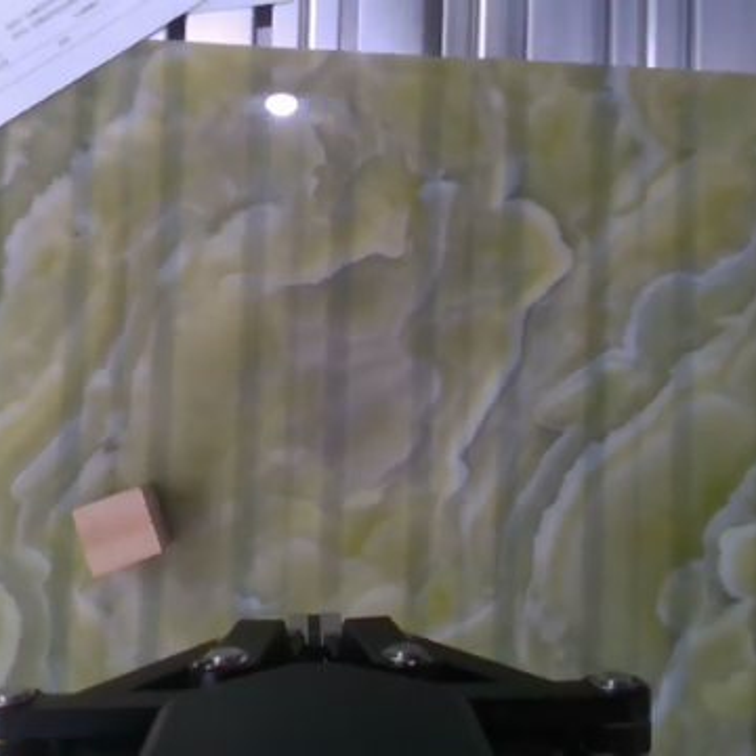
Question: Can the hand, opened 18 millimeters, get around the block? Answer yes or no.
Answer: No.

